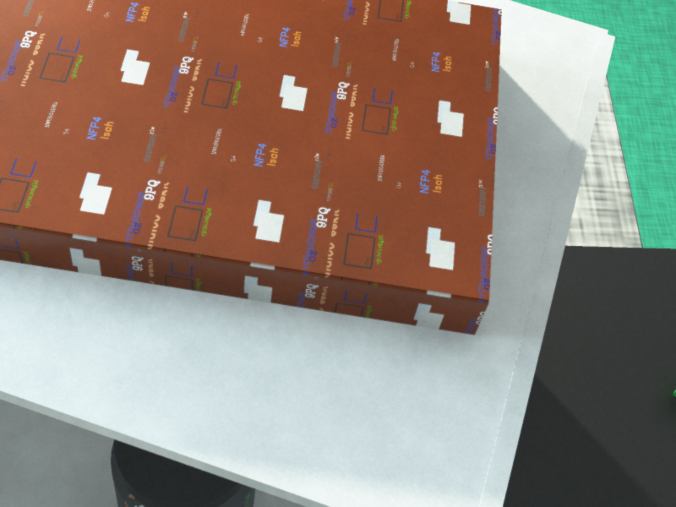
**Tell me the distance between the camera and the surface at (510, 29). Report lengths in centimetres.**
48.8

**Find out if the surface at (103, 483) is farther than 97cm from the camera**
No

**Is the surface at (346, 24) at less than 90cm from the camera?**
Yes

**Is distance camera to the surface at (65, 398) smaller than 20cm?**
No

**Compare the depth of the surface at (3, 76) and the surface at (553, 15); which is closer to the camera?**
surface at (3, 76)

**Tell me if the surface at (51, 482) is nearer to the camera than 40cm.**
No

